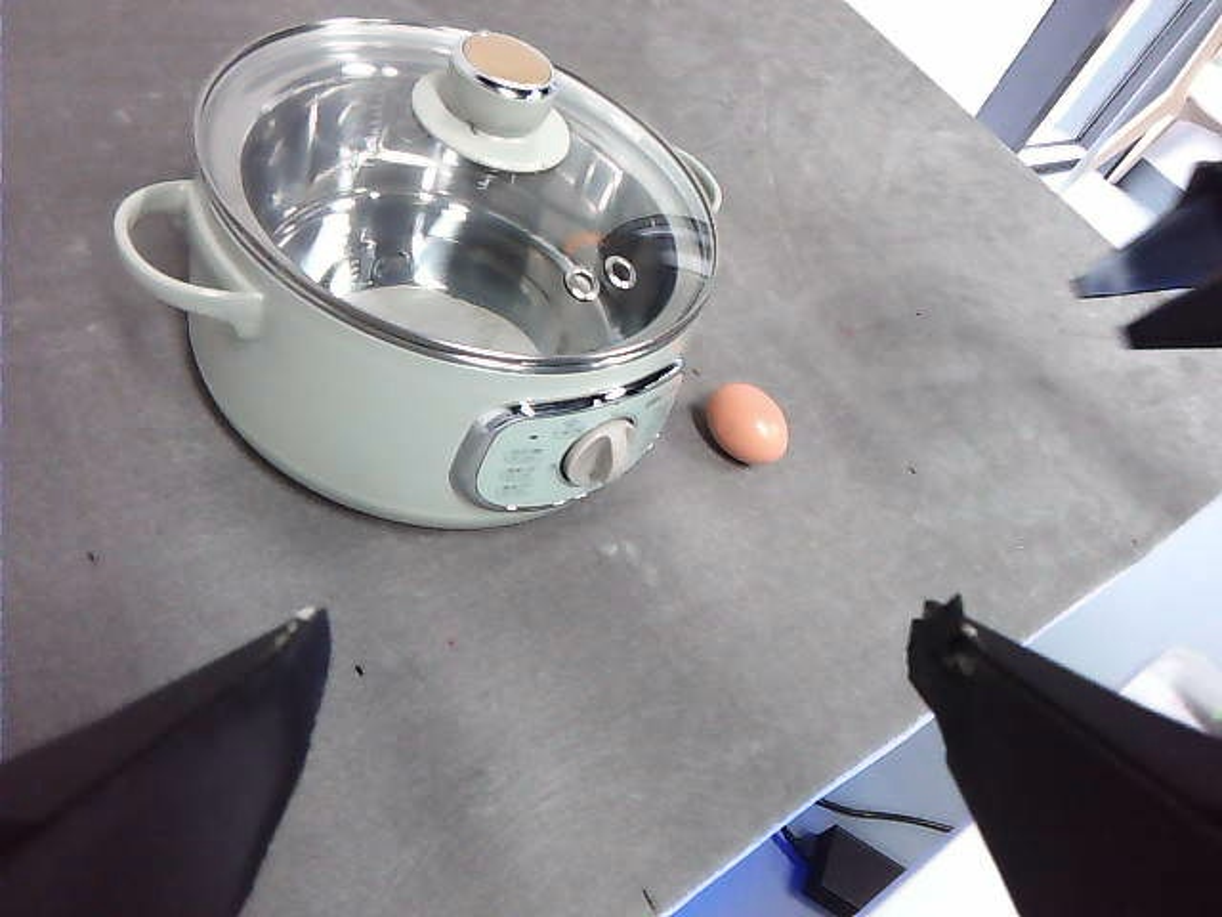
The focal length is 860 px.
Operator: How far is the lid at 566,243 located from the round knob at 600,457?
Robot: 6.4 inches
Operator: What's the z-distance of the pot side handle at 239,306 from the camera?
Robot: 13.3 inches
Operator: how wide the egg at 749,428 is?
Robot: 2.3 inches
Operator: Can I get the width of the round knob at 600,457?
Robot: 1.4 inches
